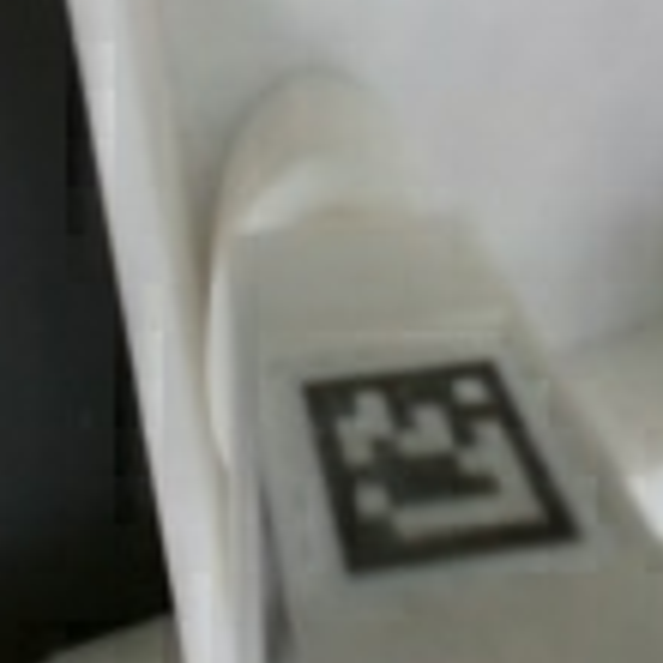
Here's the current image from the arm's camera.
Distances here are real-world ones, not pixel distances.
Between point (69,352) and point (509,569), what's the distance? Close to 9.6 cm.
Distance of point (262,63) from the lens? Somewhere near 14.8 cm.
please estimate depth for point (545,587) It's 8.0 cm away.
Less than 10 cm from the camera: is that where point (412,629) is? Yes
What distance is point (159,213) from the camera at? Its depth is about 12.5 cm.
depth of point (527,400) Depth: 9.7 cm.
